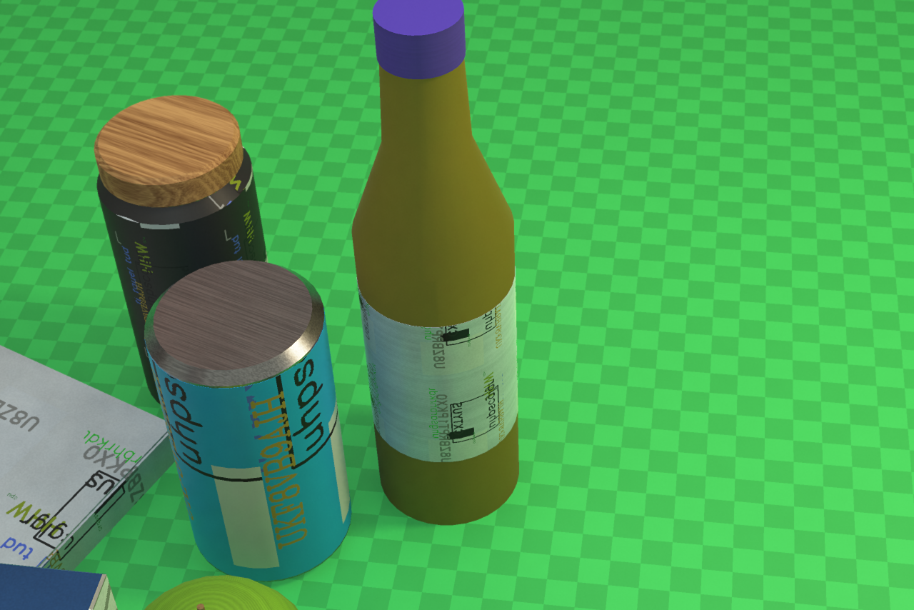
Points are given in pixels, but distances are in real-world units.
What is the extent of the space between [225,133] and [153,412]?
14.9 cm

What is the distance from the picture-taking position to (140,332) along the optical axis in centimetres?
66.5

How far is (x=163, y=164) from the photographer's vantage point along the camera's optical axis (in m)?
0.605

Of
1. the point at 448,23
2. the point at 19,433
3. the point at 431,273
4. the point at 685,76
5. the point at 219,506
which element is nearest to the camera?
the point at 448,23

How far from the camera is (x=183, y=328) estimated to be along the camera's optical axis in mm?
562

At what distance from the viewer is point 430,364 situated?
1.904 ft

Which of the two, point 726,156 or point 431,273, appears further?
point 726,156

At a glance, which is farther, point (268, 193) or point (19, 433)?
point (268, 193)

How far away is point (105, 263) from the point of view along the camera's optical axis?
774 millimetres

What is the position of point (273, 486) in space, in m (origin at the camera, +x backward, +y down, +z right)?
(-0.585, 0.068, -0.069)

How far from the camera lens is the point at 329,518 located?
618mm

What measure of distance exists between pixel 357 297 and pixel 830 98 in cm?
29.3

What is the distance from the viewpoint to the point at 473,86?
0.871 m

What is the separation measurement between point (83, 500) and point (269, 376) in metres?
0.138

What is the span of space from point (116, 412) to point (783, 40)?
446 millimetres

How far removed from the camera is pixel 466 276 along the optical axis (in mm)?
553

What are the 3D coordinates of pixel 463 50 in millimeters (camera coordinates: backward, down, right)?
(-514, -84, 2)
